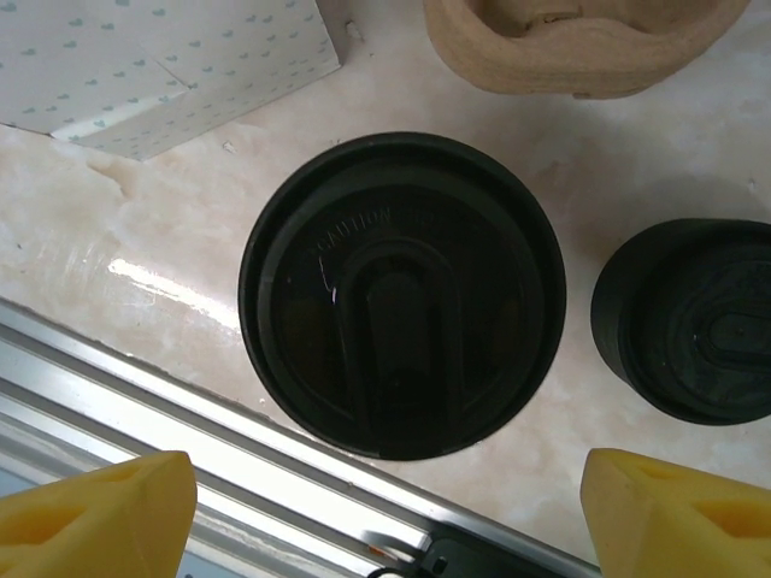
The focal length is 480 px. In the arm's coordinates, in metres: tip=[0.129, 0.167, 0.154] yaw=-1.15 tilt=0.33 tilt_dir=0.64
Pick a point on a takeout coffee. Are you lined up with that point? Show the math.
Takeout coffee: at (402, 295)
Going straight down, the gripper lands at: (395, 419)
Error right in the image ≈ 0.002 m
Error up in the image ≈ 0.032 m
Image right, in the arm's axes = (cos(yaw), sin(yaw)) = (cos(-1.15), sin(-1.15)) = (0.408, -0.913)
Image up, in the arm's axes = (-sin(yaw), cos(yaw)) = (0.913, 0.408)
Move = error right × image right + error up × image up = 0.002 × (0.408, -0.913) + 0.032 × (0.913, 0.408) = (0.030, 0.011) m
Goal = tip + move = (0.129, 0.167) + (0.030, 0.011) = (0.159, 0.178) m
Length of the move = √(0.030² + 0.011²) = 0.032 m
Lined up (within 0.02 m)? 0.032 ≥ 0.02, so no
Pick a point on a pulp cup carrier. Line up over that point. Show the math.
Pulp cup carrier: at (590, 41)
Going straight down, the gripper lands at: (395, 419)
Error right in the image ≈ 0.056 m
Error up in the image ≈ 0.104 m
Image right, in the arm's axes = (cos(yaw), sin(yaw)) = (cos(-1.15), sin(-1.15)) = (0.408, -0.913)
Image up, in the arm's axes = (-sin(yaw), cos(yaw)) = (0.913, 0.408)
Move = error right × image right + error up × image up = 0.056 × (0.408, -0.913) + 0.104 × (0.913, 0.408) = (0.118, -0.009) m
Goal = tip + move = (0.129, 0.167) + (0.118, -0.009) = (0.247, 0.158) m
Length of the move = √(0.118² + (-0.009)²) = 0.118 m
Lined up to begin with (within 0.02 m)? 0.118 ≥ 0.02, so no
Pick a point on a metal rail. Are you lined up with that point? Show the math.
Metal rail: at (180, 385)
Going straight down, the gripper lands at: (395, 419)
Error right in the image ≈ -0.120 m
Error up in the image ≈ -0.034 m (as if seen from straight overhead; perspective puts the point's pixel above the landing spot)
Image right, in the arm's axes = (cos(yaw), sin(yaw)) = (cos(-1.15), sin(-1.15)) = (0.408, -0.913)
Image up, in the arm's axes = (-sin(yaw), cos(yaw)) = (0.913, 0.408)
Move = error right × image right + error up × image up = -0.120 × (0.408, -0.913) + (-0.034) × (0.913, 0.408) = (-0.080, 0.096) m
Goal = tip + move = (0.129, 0.167) + (-0.080, 0.096) = (0.049, 0.263) m
Length of the move = √((-0.080)² + 0.096²) = 0.125 m
Lined up (within 0.02 m)? 0.125 ≥ 0.02, so no
